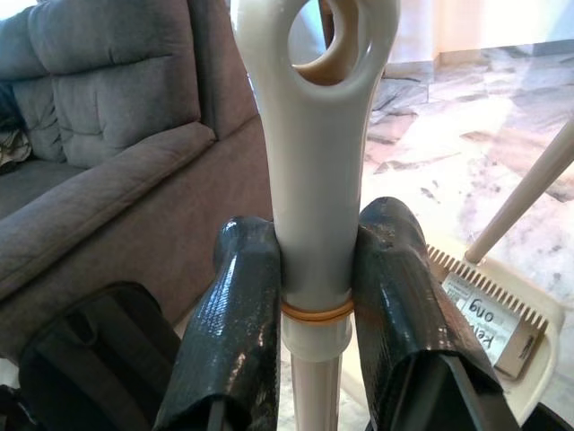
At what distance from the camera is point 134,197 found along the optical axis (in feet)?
2.756

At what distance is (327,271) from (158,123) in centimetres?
95.0

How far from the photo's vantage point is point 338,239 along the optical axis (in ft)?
0.277

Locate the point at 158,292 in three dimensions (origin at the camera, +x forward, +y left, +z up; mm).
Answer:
(919, 332, -196)

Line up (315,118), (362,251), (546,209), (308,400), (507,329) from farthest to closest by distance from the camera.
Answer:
(546,209) > (507,329) > (308,400) > (362,251) > (315,118)

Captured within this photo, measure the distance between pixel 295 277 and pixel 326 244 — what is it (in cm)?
1.2

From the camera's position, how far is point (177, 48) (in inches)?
35.13

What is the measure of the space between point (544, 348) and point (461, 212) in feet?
2.860

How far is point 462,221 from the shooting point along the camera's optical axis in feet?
3.888

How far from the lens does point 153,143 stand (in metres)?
0.906

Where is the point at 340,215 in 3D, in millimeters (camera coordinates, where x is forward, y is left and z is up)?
(83, -11, 0)

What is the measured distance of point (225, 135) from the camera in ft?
3.376

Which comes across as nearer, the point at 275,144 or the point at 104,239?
the point at 275,144

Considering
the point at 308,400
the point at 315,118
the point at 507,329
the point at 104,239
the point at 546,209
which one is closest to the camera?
the point at 315,118

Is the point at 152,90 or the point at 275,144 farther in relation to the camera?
the point at 152,90

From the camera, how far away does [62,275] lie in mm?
769

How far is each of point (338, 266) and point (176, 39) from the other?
954 mm

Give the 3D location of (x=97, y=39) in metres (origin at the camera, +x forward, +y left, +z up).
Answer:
(0.934, 0.494, 0.449)

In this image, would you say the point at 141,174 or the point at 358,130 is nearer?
the point at 358,130

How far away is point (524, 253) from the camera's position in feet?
3.335

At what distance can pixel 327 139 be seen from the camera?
70 millimetres

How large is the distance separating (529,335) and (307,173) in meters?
0.465
